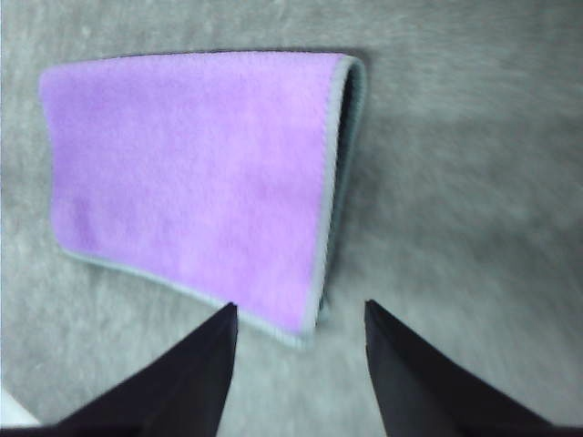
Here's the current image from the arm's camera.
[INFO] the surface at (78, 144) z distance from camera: 26.7 centimeters.
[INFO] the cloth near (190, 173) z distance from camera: 22.5 centimeters.
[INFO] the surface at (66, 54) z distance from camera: 31.4 centimeters.
